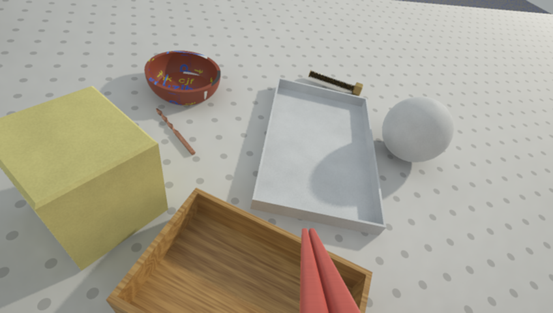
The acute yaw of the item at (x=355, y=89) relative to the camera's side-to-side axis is 18°.
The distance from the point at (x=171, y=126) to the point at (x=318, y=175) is 116mm.
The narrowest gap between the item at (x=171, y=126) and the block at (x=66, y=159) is 38mm.
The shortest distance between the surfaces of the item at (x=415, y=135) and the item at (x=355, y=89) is 49mm.
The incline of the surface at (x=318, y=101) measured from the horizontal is 0°.
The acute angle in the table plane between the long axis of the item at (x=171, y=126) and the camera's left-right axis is 49°.
